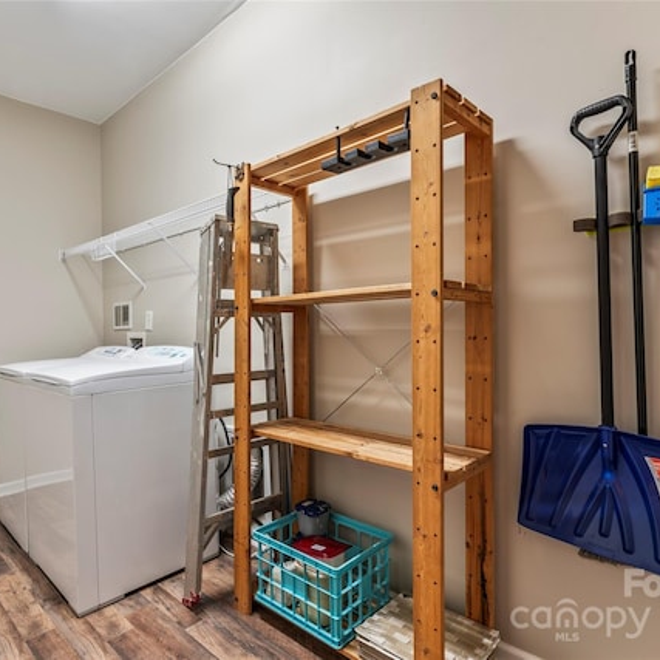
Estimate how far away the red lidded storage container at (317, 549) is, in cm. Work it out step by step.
Opposite edges: (295, 540), (346, 559)
True size ≈ 20.3 cm
Size in the image = sqrt((346 - 295)^2 + (559 - 540)^2) = 54 px
Focal length ≈ 450 px
Distance = focal length * true size / size in the image = 450 * 20.3 / 54 = 169.2 cm
